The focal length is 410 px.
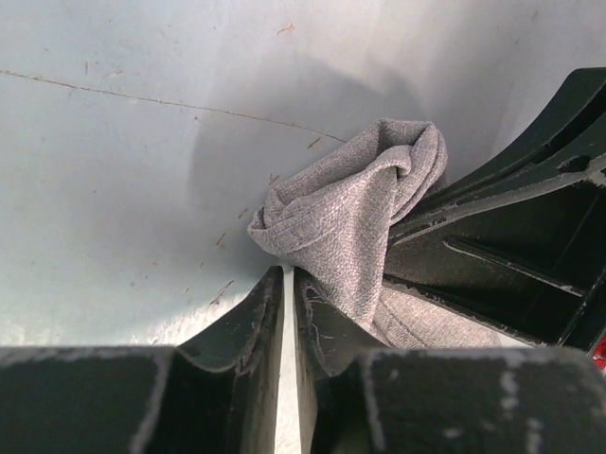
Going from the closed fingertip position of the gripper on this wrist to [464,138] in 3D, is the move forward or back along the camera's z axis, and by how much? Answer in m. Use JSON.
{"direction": "forward", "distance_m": 0.040}

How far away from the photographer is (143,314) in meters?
0.128

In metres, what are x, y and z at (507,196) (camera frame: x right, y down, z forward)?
(0.069, -0.010, 0.140)

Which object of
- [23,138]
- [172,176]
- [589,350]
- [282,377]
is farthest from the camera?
[282,377]

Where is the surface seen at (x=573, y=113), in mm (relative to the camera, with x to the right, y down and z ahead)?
(101, -42, 155)

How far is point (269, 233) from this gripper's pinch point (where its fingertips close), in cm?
2.5

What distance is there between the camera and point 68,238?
0.108 metres

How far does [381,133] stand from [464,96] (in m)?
0.056

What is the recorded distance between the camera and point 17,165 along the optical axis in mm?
95

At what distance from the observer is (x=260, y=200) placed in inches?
5.45

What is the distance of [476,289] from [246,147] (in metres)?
0.100

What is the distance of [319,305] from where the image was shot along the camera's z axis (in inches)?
4.06

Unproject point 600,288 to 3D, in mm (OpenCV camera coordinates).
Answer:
(102, 21, 142)

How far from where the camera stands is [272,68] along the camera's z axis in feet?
0.408

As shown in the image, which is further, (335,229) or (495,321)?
(495,321)

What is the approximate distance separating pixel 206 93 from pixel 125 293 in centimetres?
6.5

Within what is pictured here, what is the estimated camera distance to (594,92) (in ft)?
0.506

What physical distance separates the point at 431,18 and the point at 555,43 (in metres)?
0.093

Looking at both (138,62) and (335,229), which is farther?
(335,229)

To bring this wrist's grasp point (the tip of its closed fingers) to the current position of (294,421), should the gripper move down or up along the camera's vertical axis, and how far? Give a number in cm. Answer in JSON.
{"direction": "down", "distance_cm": 7.4}

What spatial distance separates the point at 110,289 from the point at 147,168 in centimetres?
3.8

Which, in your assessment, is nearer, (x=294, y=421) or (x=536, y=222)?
(x=536, y=222)

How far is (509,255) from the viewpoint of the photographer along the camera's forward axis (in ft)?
0.493

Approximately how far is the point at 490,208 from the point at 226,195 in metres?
0.090

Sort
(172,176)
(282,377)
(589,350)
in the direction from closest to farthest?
(172,176) < (589,350) < (282,377)

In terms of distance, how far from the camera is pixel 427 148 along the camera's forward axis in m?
0.136

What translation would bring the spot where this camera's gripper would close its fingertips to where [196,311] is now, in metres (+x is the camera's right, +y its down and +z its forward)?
(-0.029, 0.011, -0.010)
